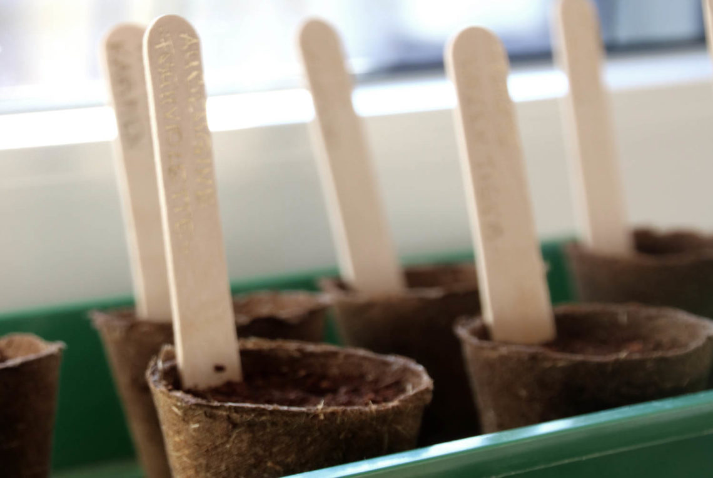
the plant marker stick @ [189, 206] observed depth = 22.1 cm
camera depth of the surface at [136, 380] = 26.3 cm
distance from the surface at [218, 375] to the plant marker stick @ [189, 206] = 3.5 cm
